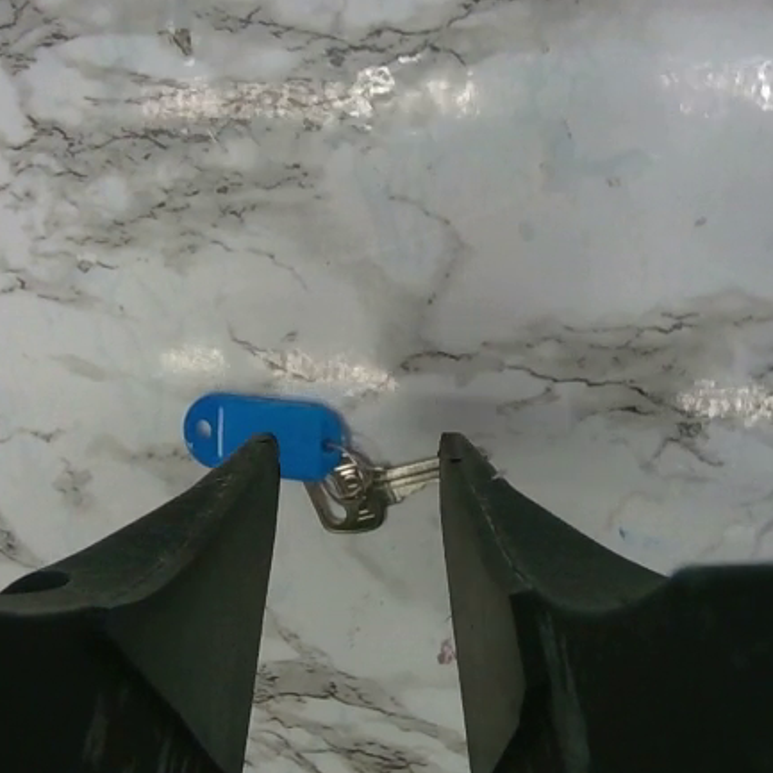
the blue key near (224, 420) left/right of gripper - Left
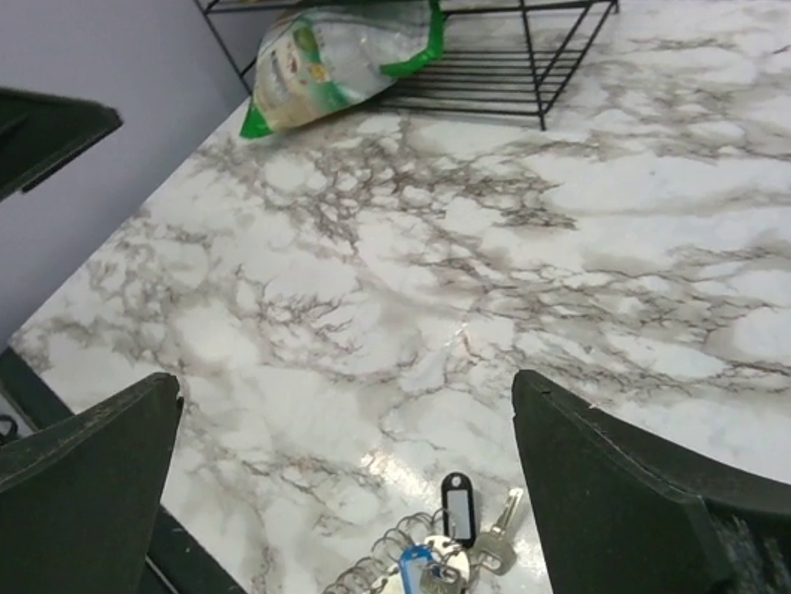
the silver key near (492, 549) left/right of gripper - Right
